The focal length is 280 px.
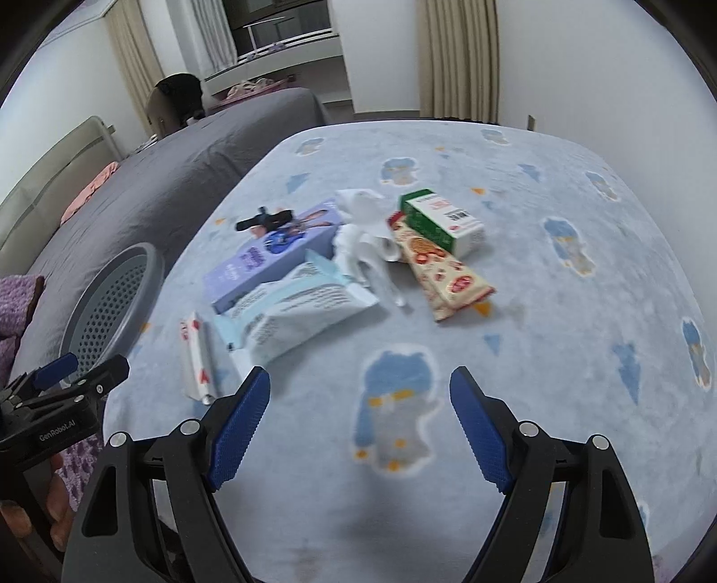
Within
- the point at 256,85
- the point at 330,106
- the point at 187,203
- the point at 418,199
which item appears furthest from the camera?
the point at 330,106

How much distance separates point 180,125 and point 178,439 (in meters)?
2.430

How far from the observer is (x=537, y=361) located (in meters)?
0.165

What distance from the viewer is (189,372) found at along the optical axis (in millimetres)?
193

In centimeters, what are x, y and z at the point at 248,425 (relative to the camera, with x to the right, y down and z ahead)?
(-4.0, 4.3, 8.7)

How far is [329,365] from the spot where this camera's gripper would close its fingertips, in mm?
66

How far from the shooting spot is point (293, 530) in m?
0.125

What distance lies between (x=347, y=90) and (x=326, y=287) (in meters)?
2.600

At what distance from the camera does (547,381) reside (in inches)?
6.10

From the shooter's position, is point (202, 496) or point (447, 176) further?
point (447, 176)

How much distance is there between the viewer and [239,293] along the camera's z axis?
0.688ft

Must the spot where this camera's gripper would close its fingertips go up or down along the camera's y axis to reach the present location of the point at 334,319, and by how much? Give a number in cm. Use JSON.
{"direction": "up", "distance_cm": 2.7}

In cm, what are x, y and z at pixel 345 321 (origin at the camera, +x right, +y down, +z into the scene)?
(-1.2, 1.1, 21.0)

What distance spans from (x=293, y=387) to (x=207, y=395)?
6.8 centimetres

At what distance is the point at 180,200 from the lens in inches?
20.72

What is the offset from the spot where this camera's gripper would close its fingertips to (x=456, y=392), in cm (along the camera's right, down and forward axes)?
(3.9, 0.0, -2.3)

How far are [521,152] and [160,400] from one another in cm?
58.2

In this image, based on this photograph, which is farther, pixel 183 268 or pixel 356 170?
pixel 356 170

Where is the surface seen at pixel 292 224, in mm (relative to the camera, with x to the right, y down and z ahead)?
(-63, -76, 242)

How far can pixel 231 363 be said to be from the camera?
0.202 metres

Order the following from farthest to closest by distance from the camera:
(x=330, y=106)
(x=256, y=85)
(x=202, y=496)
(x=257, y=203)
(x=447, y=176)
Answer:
(x=330, y=106), (x=256, y=85), (x=257, y=203), (x=447, y=176), (x=202, y=496)

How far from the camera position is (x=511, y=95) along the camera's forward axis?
3.360 ft

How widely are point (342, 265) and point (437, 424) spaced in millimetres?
133

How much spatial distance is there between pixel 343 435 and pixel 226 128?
3.061ft

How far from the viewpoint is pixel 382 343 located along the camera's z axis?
19.5 centimetres

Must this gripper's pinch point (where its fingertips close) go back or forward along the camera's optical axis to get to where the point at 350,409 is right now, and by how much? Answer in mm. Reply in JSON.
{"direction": "forward", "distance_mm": 41}

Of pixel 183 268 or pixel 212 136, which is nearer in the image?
pixel 183 268
